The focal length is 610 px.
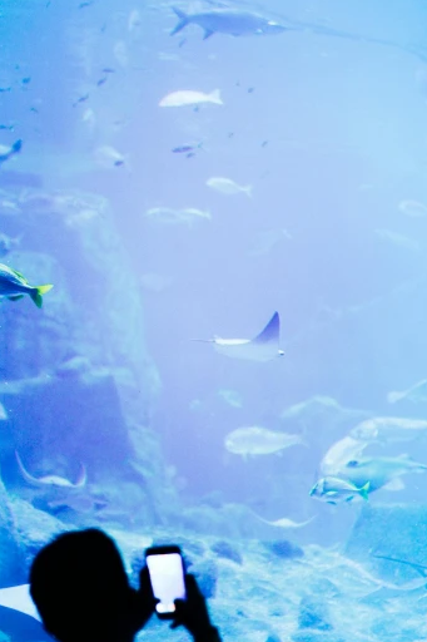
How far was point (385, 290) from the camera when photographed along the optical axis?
23483mm

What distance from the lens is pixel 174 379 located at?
21.7m

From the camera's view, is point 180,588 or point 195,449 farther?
point 195,449

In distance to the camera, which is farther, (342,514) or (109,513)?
(342,514)

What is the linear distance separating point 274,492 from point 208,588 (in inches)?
384

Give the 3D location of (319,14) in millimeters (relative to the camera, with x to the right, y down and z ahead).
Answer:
(3017, -8749, 18157)

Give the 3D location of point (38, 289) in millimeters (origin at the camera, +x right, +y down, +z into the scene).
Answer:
(-1277, -230, 4383)

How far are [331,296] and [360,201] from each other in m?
7.16

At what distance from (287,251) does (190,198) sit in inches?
171

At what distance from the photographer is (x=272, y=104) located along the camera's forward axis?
2218cm

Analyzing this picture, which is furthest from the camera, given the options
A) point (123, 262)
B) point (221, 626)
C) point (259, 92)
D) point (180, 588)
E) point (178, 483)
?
point (259, 92)

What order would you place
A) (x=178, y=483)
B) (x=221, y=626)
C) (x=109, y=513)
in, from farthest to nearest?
(x=178, y=483), (x=109, y=513), (x=221, y=626)

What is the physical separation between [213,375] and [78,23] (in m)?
11.4

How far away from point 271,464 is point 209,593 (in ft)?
32.6

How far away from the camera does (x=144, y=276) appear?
21.9 m

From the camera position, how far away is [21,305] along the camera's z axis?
11.2 m

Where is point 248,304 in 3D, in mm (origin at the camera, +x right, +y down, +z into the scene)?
(1257, -594, 22462)

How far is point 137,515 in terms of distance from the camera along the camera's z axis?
1166cm

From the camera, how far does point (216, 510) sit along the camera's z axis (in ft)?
45.1

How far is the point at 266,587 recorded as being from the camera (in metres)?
8.80

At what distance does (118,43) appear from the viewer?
58.6ft

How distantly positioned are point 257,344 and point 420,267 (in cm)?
1932

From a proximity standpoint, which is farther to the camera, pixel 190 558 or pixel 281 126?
pixel 281 126
